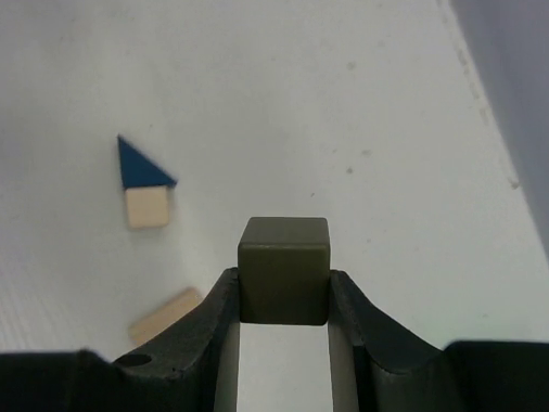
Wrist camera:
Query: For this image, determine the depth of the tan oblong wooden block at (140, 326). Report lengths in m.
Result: 0.314 m.
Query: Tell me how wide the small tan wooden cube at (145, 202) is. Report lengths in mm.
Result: 30 mm.
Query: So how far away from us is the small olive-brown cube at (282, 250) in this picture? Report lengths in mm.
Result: 125 mm.
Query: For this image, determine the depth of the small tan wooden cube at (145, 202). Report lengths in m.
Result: 0.325 m.
